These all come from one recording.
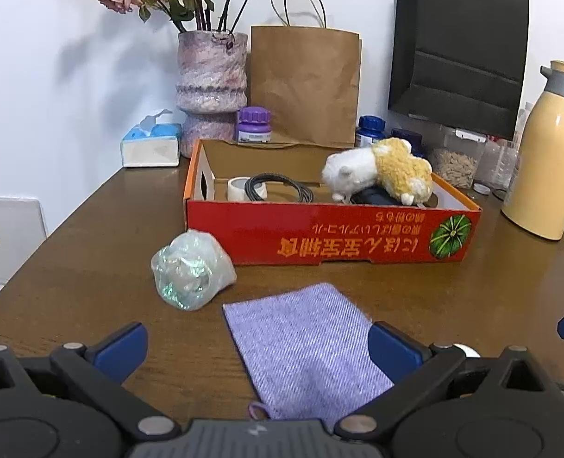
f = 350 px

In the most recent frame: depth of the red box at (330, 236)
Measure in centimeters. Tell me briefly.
The red box at (330, 236) sits about 33.7 cm away.

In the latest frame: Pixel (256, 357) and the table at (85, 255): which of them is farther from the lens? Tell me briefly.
Farther: the table at (85, 255)

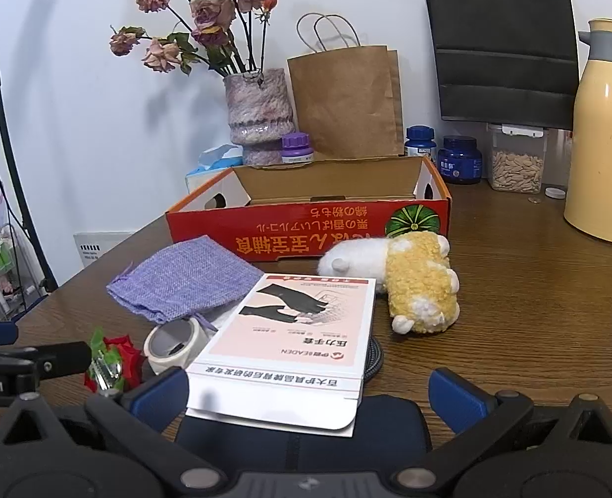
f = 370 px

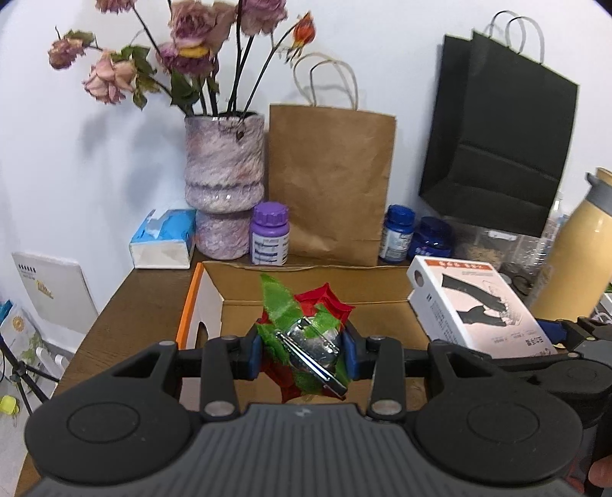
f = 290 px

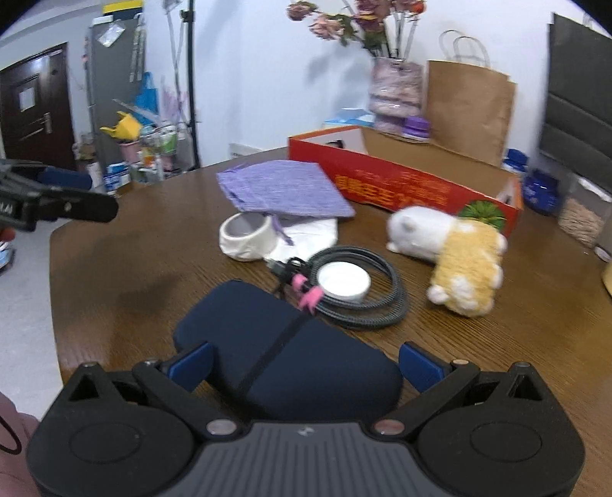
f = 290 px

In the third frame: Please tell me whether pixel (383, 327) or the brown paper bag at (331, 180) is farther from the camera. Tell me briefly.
The brown paper bag at (331, 180) is more distant.

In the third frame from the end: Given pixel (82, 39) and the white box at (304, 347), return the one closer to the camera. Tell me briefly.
That's the white box at (304, 347).

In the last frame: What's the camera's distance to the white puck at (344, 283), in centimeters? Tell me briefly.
The depth is 22.2 cm.

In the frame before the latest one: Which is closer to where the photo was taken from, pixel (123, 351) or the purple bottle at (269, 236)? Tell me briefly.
The nearer one is pixel (123, 351).

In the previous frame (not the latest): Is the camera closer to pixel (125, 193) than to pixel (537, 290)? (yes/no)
No

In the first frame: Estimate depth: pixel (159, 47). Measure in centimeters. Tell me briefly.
It's 62.3 cm away.

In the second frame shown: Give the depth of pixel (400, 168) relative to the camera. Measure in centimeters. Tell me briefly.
57.4 cm, roughly.

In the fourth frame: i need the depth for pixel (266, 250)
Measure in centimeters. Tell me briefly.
I'd estimate 26.5 cm.

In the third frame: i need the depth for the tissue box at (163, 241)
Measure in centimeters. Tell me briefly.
41.6 cm from the camera.

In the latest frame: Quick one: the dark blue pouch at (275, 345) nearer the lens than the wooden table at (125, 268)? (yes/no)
Yes

